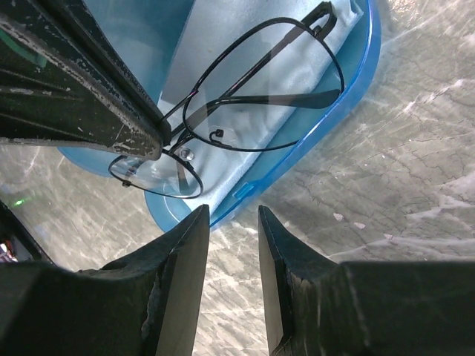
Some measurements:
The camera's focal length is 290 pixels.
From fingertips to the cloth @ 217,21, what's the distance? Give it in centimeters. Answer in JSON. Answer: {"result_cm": 8.8}
